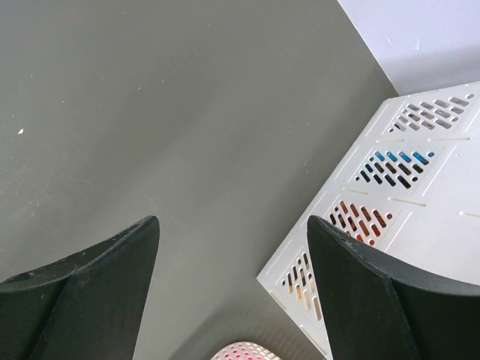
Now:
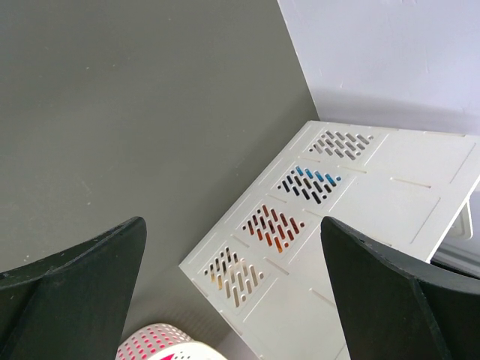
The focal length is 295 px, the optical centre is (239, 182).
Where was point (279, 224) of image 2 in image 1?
[361, 220]
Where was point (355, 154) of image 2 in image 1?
[451, 121]
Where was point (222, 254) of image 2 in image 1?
[299, 261]
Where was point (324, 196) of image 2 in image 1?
[414, 179]
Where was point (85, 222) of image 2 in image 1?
hidden
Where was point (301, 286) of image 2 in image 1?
hidden
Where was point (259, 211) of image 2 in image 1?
[336, 209]
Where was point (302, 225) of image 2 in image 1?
[389, 216]
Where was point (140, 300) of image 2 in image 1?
[221, 316]
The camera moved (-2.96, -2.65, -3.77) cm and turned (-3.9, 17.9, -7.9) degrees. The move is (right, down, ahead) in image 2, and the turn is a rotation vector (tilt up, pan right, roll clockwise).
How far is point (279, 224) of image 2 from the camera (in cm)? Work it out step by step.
Same point in image 1: (361, 220)
Lens distortion: small
With the camera's turn undone = (361, 220) rotated by (3.9, -17.9, 7.9) degrees = (258, 207)
Disparity in x = 258 - 279 = -21 px
Pixels from centre = 258 - 239 = 19 px
Depth = (focal length * move right - pixels from centre * move ahead) / disparity = (295 * (-2.96) - 19 * (-3.77)) / (-21) = (-873.2 - (-71.63)) / (-21) = -801.57 / (-21) = 38.2 cm
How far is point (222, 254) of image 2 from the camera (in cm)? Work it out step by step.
Same point in image 1: (299, 261)
Lens distortion: small
With the camera's turn undone = (299, 261) rotated by (3.9, -17.9, 7.9) degrees = (196, 240)
Disparity in x = 196 - 222 = -26 px
Pixels from centre = 196 - 239 = -43 px
Depth = (focal length * move right - pixels from centre * move ahead) / disparity = (295 * (-2.96) - (-43) * (-3.77)) / (-26) = (-873.2 - 162.11) / (-26) = -1035.31 / (-26) = 39.8 cm
